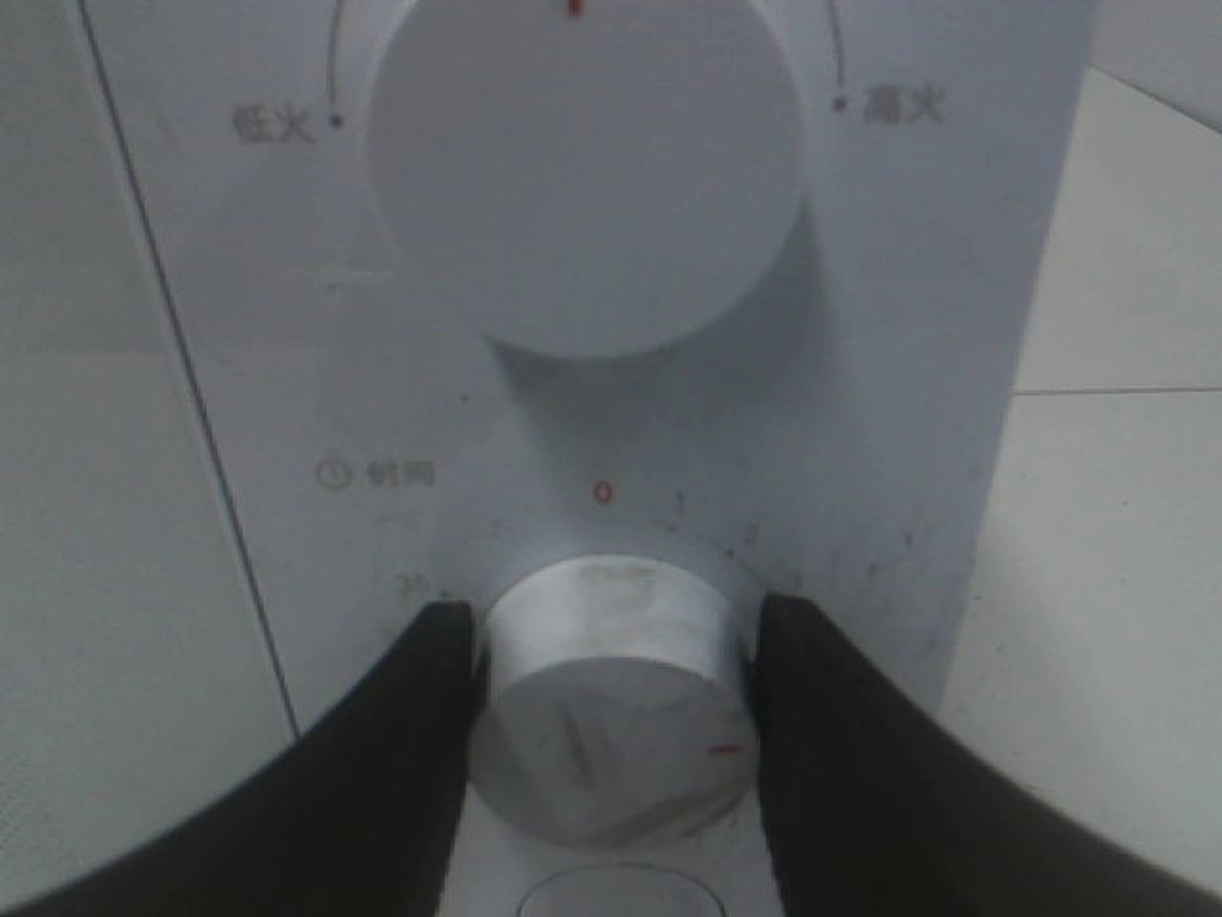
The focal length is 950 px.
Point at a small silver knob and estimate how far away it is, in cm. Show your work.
Position in the image: (608, 709)
Endpoints: (613, 554), (613, 845)
Apparent size = 845 − 554 = 291 px
Actual size ≈ 3.7 cm
Distance from the camera = focal length × actual size ÷ apparent size = 950 × 3.7 ÷ 291 = 12.1 cm
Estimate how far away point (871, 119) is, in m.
0.09
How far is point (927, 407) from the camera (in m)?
0.11
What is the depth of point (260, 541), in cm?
11.9
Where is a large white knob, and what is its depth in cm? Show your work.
Position in the image: (583, 172)
Endpoints: (375, 180), (800, 180)
Apparent size = 800 − 375 = 425 px
Actual size ≈ 3.6 cm
Distance from the camera = focal length × actual size ÷ apparent size = 950 × 3.6 ÷ 425 = 8.0 cm
